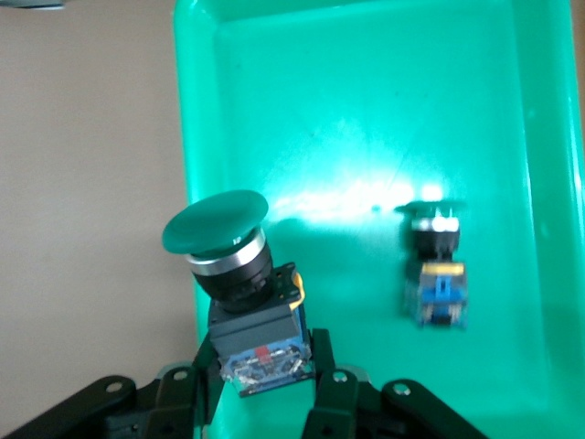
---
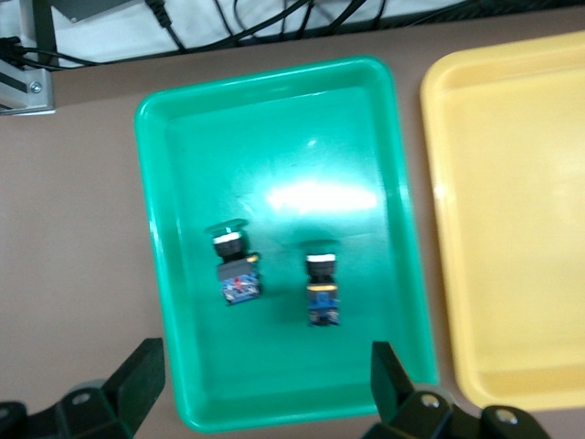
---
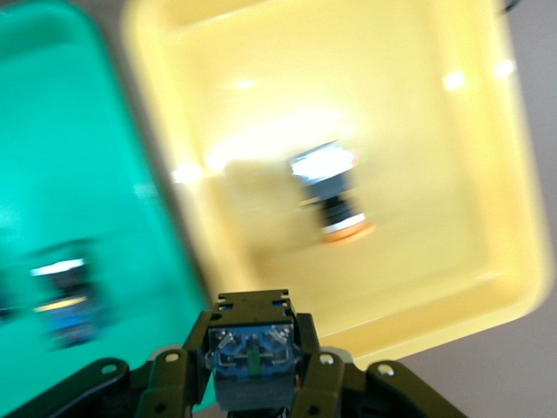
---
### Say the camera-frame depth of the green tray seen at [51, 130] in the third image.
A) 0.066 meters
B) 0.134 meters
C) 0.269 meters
C) 0.269 meters

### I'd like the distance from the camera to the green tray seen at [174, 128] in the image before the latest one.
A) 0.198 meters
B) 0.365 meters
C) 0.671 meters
B) 0.365 meters

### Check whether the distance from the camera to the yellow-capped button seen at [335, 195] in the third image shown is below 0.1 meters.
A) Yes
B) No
B) No

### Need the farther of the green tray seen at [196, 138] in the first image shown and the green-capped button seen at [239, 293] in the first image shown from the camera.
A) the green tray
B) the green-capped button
A) the green tray

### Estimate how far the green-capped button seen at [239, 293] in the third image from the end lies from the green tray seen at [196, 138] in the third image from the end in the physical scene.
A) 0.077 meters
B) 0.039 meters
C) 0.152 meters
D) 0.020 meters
C) 0.152 meters

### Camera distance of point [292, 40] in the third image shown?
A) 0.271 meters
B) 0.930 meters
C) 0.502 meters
A) 0.271 meters

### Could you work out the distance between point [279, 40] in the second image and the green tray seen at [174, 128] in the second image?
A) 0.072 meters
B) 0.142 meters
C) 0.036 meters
B) 0.142 meters

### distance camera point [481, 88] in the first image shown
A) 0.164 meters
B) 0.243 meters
B) 0.243 meters

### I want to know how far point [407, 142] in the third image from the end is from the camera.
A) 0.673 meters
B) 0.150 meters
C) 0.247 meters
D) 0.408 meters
C) 0.247 meters

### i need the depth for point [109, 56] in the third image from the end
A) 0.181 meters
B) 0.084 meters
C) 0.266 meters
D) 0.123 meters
C) 0.266 meters

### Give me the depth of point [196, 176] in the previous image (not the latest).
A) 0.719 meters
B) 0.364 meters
B) 0.364 meters

